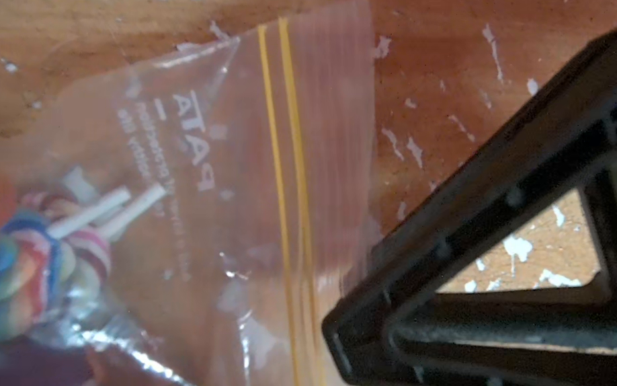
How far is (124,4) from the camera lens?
134mm

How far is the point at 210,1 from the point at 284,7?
2.3 centimetres

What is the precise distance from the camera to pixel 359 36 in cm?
15.9

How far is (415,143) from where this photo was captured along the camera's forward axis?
15.9 cm

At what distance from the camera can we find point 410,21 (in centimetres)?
16.9

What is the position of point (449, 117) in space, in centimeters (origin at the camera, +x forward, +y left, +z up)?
(16.7, -5.3, 2.6)

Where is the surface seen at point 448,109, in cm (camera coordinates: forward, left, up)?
(16.7, -5.2, 2.8)

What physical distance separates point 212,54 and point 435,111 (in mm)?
79

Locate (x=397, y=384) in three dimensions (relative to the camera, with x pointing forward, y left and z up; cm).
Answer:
(9.7, -2.0, -4.1)

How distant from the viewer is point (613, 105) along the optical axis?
70 millimetres

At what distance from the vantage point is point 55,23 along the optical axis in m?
0.127

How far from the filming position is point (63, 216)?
10.7cm

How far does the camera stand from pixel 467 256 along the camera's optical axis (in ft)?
0.264

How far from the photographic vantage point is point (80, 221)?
10.9cm
